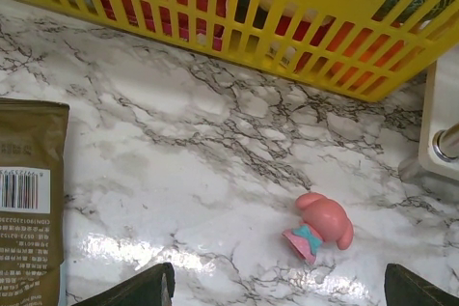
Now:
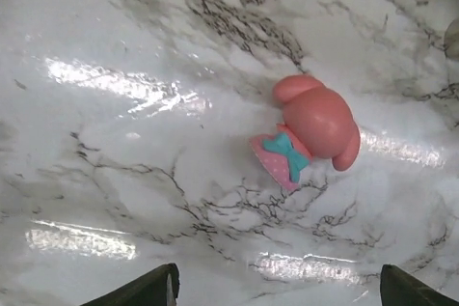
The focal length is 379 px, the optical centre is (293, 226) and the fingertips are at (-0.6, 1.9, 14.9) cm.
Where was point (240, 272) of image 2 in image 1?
out of view
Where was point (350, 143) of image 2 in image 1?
[347, 229]
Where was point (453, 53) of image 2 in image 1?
[405, 178]
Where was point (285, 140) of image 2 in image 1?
[306, 229]
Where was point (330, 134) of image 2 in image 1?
[334, 224]
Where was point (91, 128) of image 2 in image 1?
[182, 231]
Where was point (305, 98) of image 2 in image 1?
[315, 205]
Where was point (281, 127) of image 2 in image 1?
[302, 223]
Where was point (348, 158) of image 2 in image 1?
[347, 240]
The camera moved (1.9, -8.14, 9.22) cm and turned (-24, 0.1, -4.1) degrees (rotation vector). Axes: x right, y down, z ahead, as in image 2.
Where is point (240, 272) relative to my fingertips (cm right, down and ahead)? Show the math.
Match in image 1: out of view, so can't triangulate
Depth by eye: about 24.4 cm
Right of the camera = (x - centre x) * depth / focal length = (240 - 293) * 24.4 / 379 = -3.4 cm
Down from the camera = (y - centre y) * depth / focal length = (272 - 226) * 24.4 / 379 = 3.0 cm
Offset = (right, down, depth) - fingertips = (-3.4, 3.0, 24.4) - (-0.6, 1.9, 14.9) = (-2.8, 1.1, 9.5) cm
Between the fingers? no
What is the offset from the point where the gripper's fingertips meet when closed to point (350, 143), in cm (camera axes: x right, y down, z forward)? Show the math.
Match in image 1: (347, 229)
Lens distortion: small
Without the rotation = (347, 229) rotated by (24, -0.1, 4.1) degrees = (357, 65)
Shift in y = 65 - 143 = -78 px
Pixels from centre = 65 - 226 = -161 px
Depth = (focal length * move down - pixels from centre * move ahead) / shift = (379 * (-8.14) - (-161) * 9.22) / (-78) = (-3085.06 - (-1484.42)) / (-78) = -1600.64 / (-78) = 20.5 cm
Right of the camera = (x - centre x) * depth / focal length = (350 - 293) * 20.5 / 379 = 3.1 cm
Down from the camera = (y - centre y) * depth / focal length = (143 - 226) * 20.5 / 379 = -4.5 cm
Offset = (right, down, depth) - fingertips = (3.1, -4.5, 20.5) - (-0.6, 1.9, 14.9) = (3.7, -6.4, 5.6) cm
Between the fingers? no
